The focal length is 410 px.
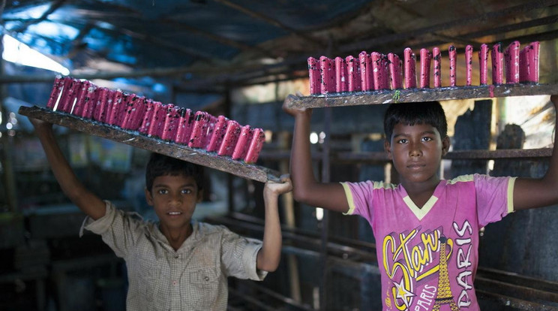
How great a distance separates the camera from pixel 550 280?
246cm

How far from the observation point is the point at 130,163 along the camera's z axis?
1130cm

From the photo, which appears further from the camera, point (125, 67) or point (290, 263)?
point (125, 67)

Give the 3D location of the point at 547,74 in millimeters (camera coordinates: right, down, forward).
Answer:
(1708, -512, 2615)

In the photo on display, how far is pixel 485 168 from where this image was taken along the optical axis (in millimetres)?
2871

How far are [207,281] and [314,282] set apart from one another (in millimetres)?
3609

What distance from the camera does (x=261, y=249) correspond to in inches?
89.0

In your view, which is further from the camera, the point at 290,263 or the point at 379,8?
the point at 290,263

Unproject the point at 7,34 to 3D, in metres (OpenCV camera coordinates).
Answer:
(-3.68, -1.63, 5.57)

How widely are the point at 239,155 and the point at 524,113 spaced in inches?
78.9

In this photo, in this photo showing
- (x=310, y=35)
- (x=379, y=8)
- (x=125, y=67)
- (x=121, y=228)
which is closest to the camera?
(x=121, y=228)

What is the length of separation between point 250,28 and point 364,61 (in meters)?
2.74

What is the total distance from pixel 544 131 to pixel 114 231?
2729mm

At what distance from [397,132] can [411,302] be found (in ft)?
2.58

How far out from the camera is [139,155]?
473 inches

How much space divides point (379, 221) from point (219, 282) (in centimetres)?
98

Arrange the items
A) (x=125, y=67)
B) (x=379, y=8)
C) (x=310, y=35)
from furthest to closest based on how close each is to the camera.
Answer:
(x=125, y=67)
(x=310, y=35)
(x=379, y=8)

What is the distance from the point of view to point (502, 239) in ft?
8.89

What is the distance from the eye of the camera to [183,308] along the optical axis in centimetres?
227

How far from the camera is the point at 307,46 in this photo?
4660 mm

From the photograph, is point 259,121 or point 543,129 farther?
point 259,121

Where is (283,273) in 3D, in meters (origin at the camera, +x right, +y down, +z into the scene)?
(0.07, 1.63, 5.69)

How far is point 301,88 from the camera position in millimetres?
5281
